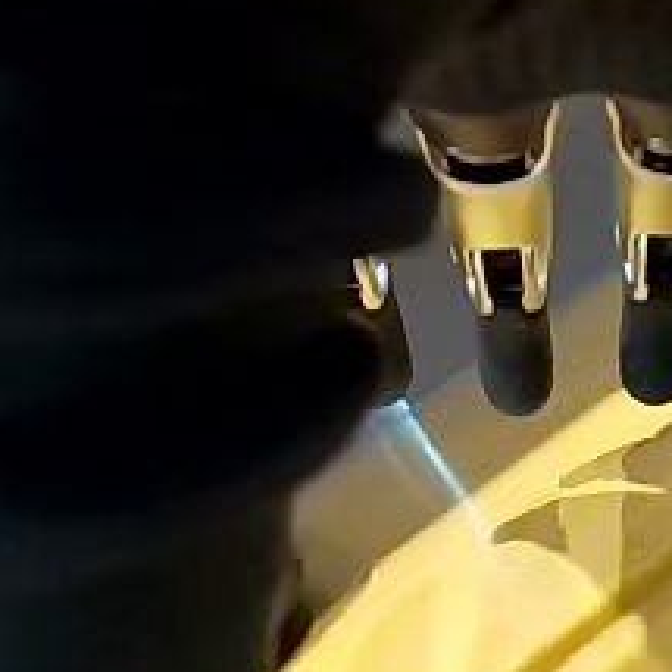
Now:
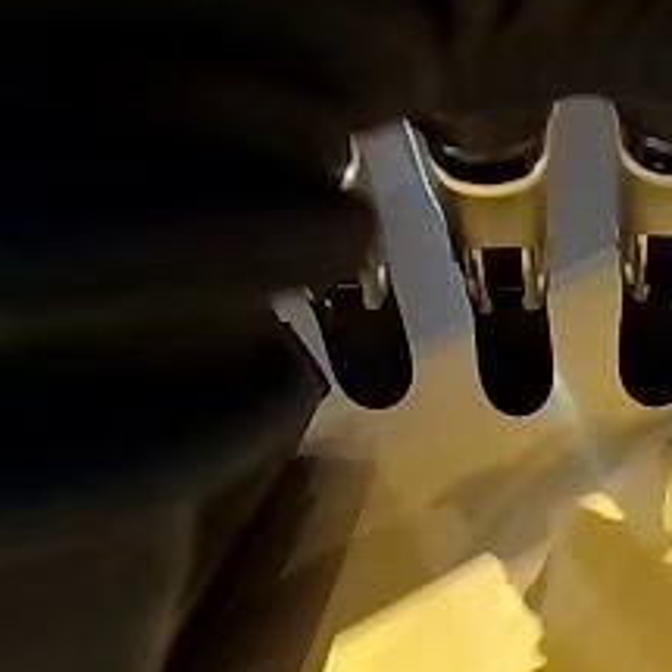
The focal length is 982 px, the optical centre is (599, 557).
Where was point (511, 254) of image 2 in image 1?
on the gripper
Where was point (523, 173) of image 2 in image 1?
on the gripper
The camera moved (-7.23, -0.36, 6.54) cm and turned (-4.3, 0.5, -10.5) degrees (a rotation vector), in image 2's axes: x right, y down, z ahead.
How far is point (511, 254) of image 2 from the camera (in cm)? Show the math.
Same point in image 1: it moves with the camera, so can't triangulate
Estimated depth ≈ 14.2 cm
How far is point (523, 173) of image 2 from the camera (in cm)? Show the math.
Same point in image 1: it moves with the camera, so can't triangulate
Estimated depth ≈ 12.9 cm
